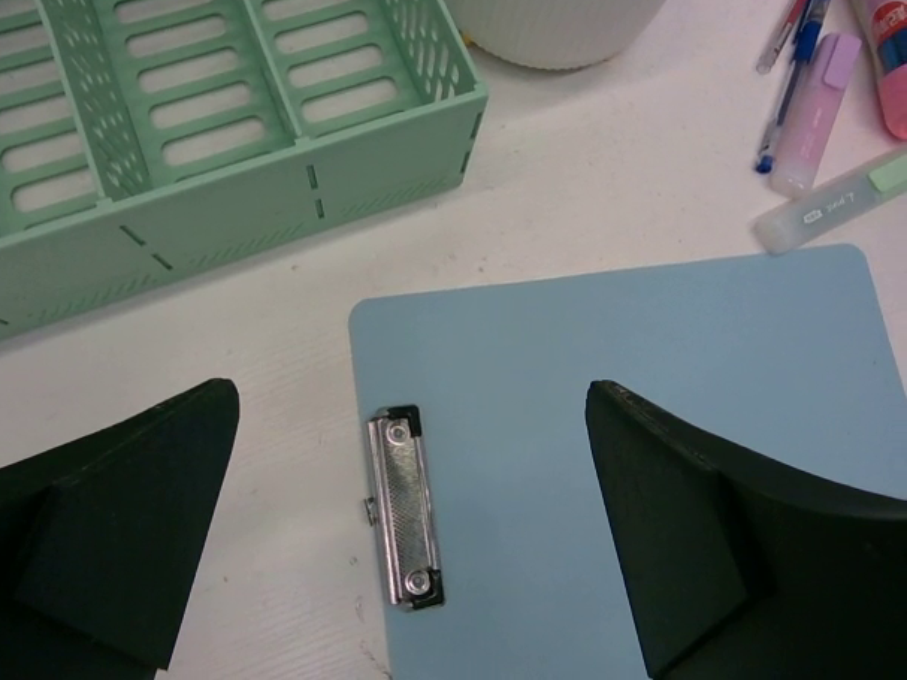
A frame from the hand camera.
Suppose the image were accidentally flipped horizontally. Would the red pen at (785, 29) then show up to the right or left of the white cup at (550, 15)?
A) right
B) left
B
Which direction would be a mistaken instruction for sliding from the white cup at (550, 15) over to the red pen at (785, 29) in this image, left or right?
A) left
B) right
A
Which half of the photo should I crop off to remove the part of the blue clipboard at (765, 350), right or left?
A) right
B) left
A
